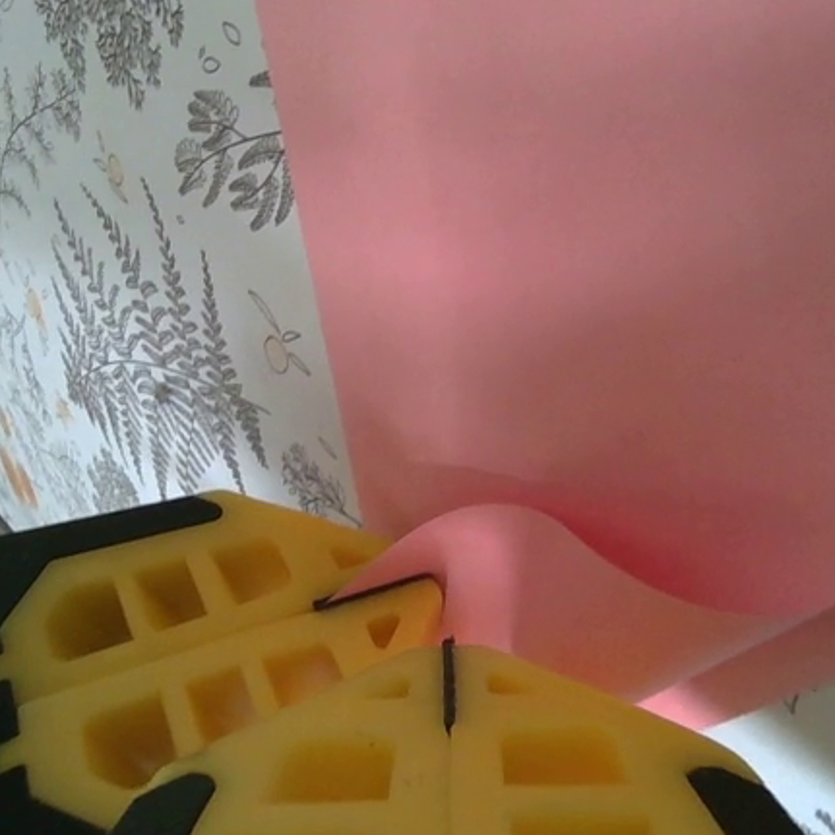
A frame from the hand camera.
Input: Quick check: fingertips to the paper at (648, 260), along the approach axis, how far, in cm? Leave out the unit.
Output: 1.0
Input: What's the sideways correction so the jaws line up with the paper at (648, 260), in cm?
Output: right by 2.1
